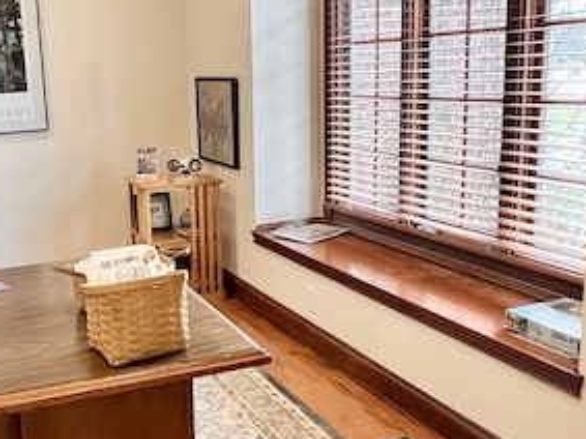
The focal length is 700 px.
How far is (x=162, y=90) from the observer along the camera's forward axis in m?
4.44

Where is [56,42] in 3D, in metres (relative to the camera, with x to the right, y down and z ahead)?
(-1.43, -1.08, 4.08)

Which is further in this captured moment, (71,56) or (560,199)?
(71,56)

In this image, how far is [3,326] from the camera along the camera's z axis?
1.59 m

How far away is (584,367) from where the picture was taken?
7.07ft

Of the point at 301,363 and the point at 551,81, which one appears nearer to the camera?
the point at 551,81

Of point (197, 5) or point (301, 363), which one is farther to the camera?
point (197, 5)

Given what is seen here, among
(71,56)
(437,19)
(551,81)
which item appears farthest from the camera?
(71,56)

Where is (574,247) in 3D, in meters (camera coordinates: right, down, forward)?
(0.92, 0.09, 2.59)

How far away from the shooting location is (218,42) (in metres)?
4.03

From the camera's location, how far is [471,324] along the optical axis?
252 cm

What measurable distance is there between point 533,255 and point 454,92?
0.73 m

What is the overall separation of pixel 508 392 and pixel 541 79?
107 cm

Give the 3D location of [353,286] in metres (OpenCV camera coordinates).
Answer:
(0.24, 0.28, 3.09)

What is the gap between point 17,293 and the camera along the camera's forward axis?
1.81 m

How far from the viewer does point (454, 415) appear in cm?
266

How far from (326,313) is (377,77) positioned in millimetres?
1141

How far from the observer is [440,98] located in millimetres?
3074

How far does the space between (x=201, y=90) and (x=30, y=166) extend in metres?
1.16

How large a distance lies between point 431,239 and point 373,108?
700 millimetres

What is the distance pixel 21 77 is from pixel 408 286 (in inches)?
101

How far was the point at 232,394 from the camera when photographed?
3.01m

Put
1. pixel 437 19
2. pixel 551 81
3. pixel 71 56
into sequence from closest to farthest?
1. pixel 551 81
2. pixel 437 19
3. pixel 71 56
